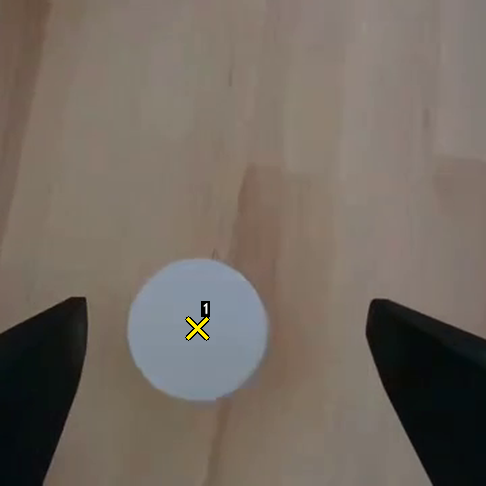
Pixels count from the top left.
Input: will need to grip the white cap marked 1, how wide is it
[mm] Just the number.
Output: 44
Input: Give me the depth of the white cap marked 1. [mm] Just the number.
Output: 138
